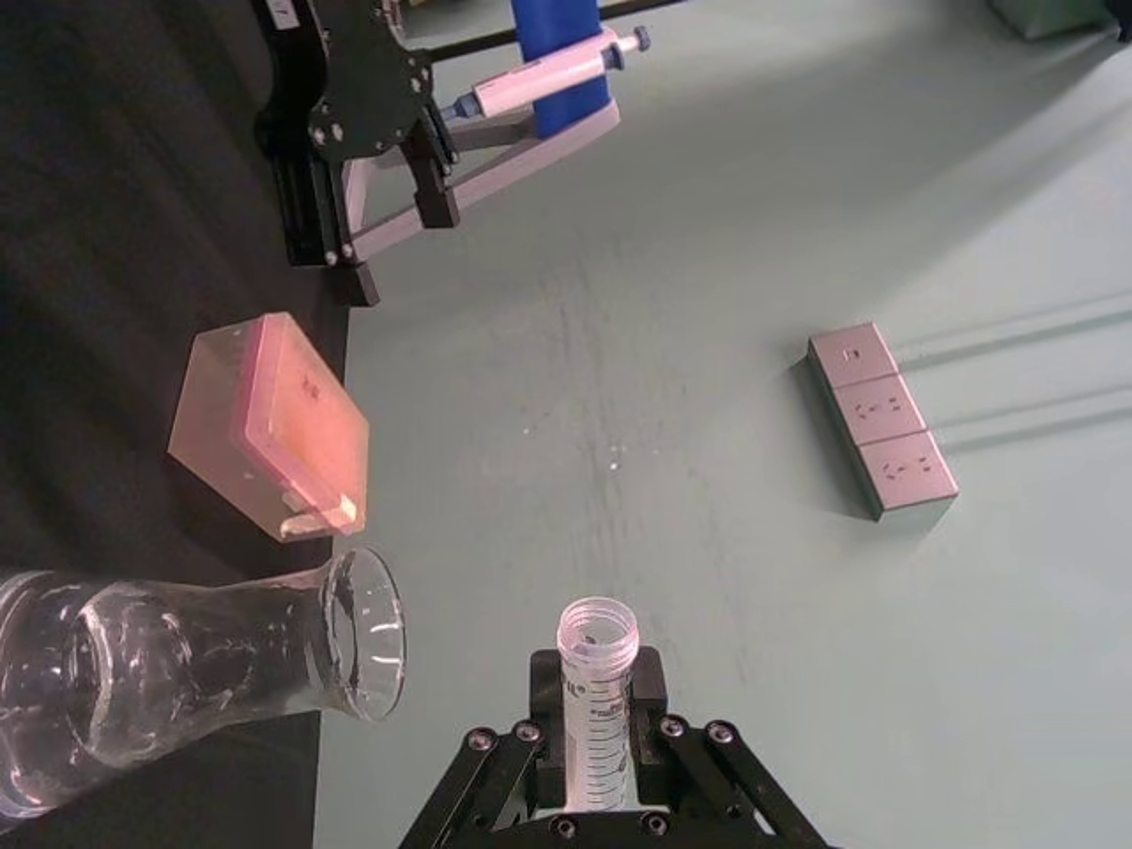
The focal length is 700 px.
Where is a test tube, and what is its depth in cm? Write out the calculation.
Position in the image: (595, 697)
Endpoints: (563, 703), (628, 703)
Apparent span = 628 - 563 = 65 px
Physical span ~ 1.4 cm
Depth = focal length * physical span / apparent span = 700 * 1.4 / 65 = 15.1 cm
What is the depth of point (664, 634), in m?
0.762
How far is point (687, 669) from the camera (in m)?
0.737
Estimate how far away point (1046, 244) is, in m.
0.938
